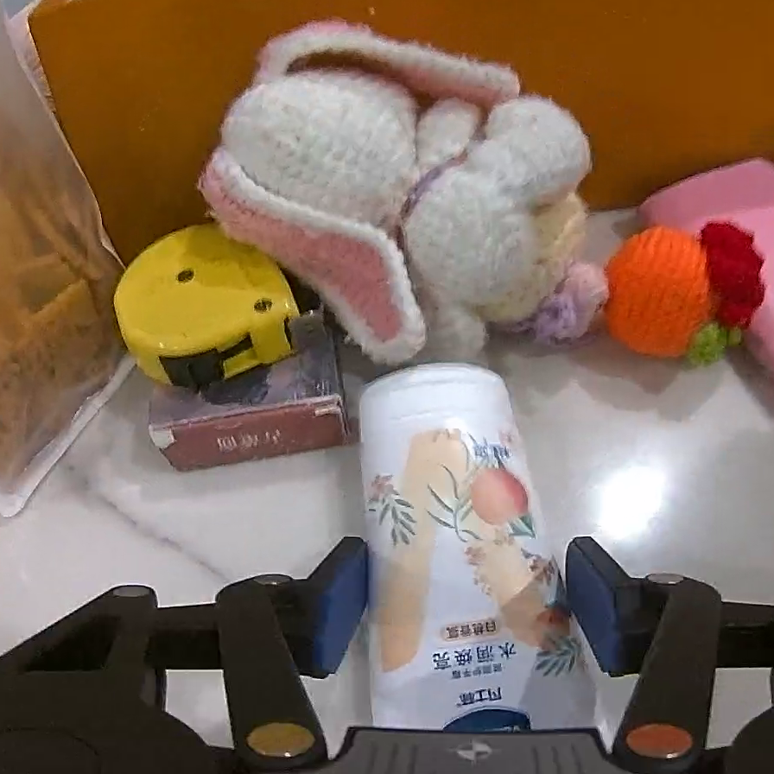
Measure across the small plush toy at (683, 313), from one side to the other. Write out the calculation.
True size ≈ 4.0 cm
Edge pixels: (683, 231), (683, 358)
Size in pixels = 358 − 231 = 127 px
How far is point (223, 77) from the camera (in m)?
0.168
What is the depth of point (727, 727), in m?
0.144
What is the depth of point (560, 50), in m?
0.190
